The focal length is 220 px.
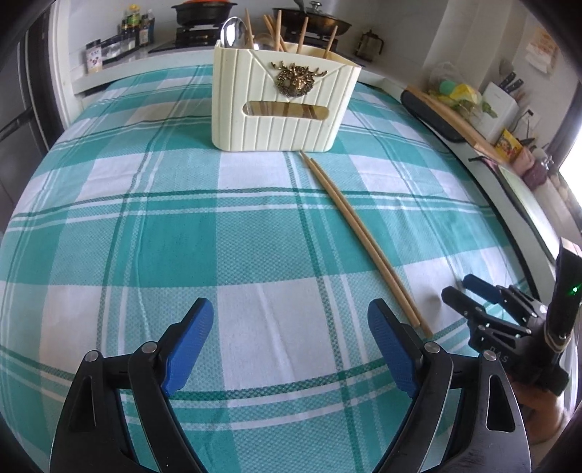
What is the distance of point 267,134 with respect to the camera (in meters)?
0.23

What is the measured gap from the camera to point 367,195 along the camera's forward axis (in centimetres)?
24.8

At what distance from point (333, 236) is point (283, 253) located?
51 millimetres

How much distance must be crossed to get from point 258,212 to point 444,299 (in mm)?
202

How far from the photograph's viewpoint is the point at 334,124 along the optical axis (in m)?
0.24

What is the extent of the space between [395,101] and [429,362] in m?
0.77

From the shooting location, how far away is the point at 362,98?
486 millimetres

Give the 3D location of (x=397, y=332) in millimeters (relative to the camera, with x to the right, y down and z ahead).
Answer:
(45, 38, 79)

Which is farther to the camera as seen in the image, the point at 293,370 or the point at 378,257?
the point at 378,257

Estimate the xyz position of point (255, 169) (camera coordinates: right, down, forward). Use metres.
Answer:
(-0.036, -0.078, 0.235)

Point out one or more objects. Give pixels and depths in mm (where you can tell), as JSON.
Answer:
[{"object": "checked tablecloth", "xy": [218, 237], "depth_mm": 180}, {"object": "red-lidded pot", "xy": [204, 7]}, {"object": "cream ribbed utensil holder", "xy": [284, 106], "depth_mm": 209}, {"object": "knife block", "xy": [501, 102]}]

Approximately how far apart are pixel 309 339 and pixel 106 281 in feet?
0.54

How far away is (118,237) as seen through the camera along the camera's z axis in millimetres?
157

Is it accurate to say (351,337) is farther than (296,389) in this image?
Yes

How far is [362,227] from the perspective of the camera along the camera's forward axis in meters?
0.21

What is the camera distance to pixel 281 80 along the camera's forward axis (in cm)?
18.0

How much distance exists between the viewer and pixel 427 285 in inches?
7.61

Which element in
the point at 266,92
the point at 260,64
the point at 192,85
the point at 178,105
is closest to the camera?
the point at 260,64
